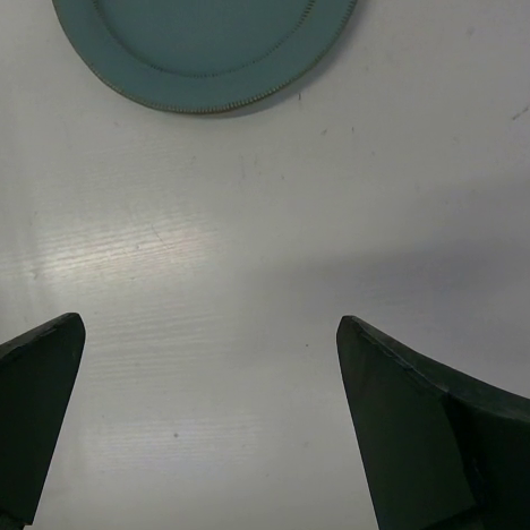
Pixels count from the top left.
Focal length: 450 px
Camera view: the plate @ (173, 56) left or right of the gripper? Left
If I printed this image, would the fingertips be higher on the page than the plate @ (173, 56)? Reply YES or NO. NO
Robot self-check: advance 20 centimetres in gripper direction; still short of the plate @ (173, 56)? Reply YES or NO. YES
